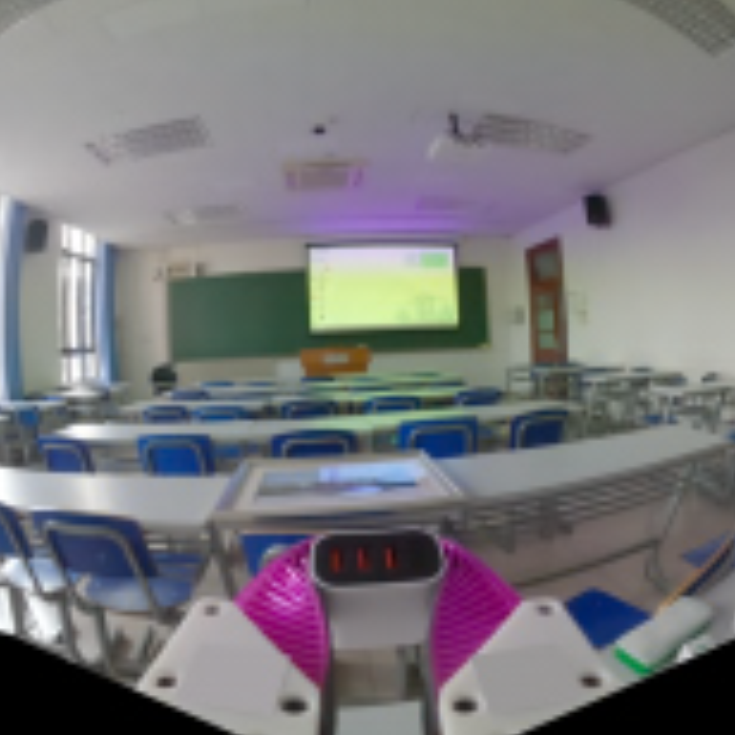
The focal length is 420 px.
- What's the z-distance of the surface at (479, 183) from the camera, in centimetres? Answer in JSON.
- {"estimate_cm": 467}
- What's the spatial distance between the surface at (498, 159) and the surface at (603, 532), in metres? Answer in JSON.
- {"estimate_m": 3.69}
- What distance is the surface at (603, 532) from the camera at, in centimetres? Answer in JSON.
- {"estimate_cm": 212}
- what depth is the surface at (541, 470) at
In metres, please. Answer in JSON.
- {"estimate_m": 1.15}
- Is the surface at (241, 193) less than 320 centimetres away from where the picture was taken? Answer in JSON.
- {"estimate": false}
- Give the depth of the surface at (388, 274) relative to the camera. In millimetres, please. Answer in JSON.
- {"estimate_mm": 6829}
